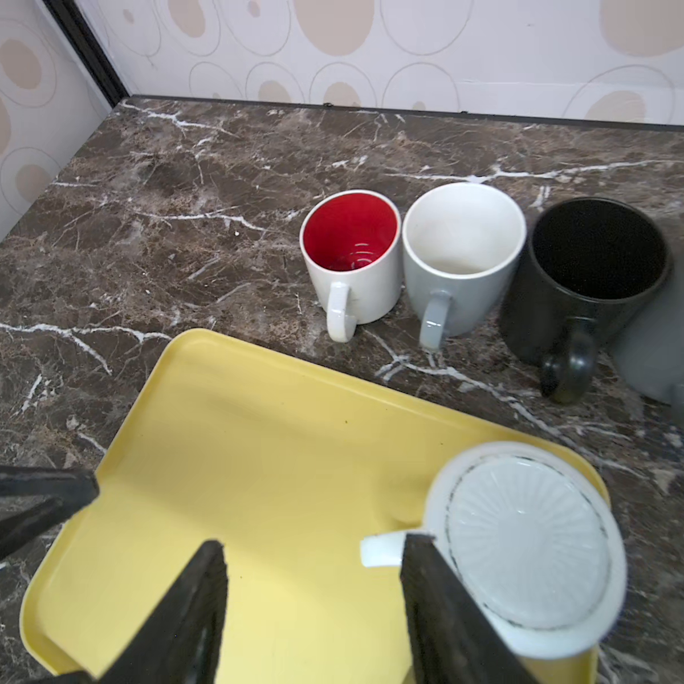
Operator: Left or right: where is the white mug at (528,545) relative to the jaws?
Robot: right
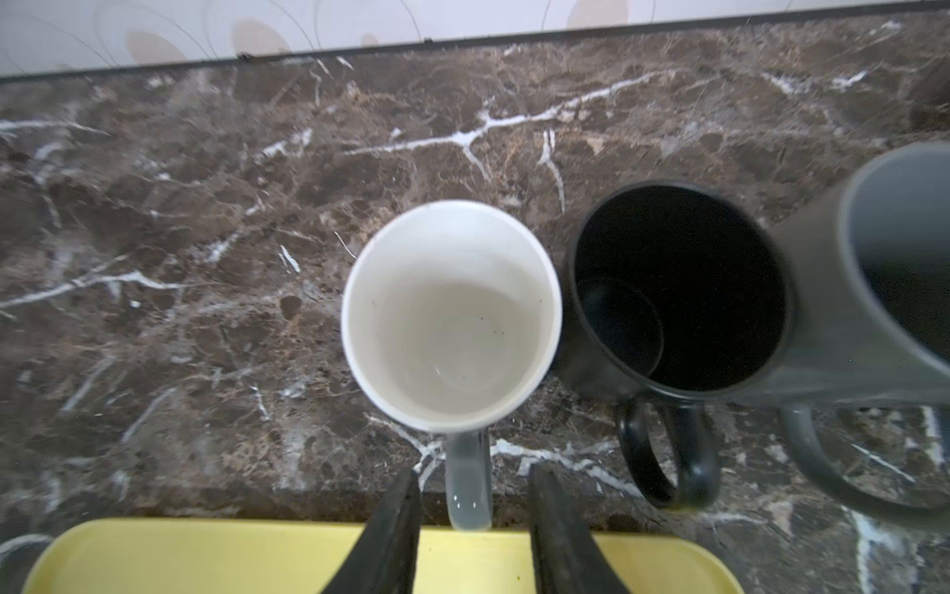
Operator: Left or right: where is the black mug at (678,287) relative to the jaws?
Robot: right
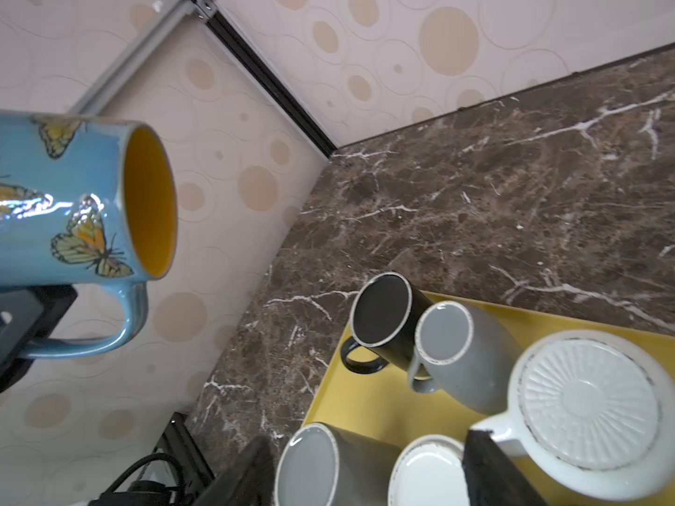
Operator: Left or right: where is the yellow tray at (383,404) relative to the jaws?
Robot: right
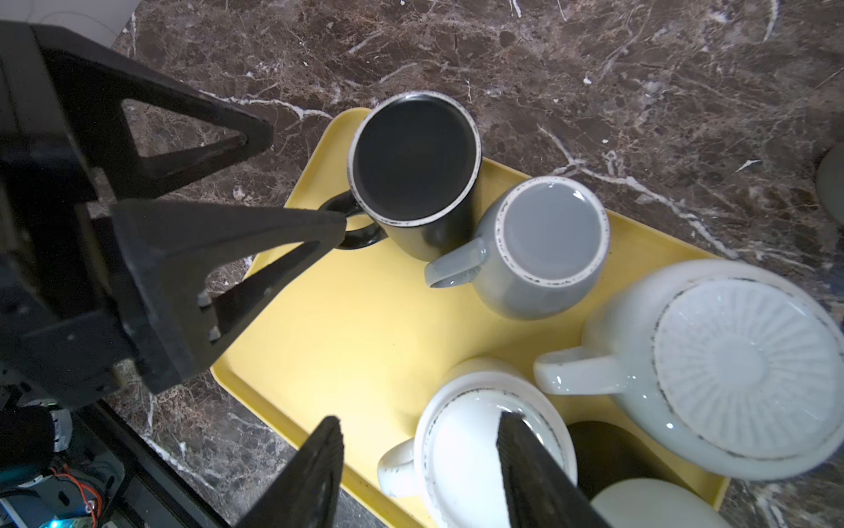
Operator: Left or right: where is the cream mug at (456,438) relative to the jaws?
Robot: right
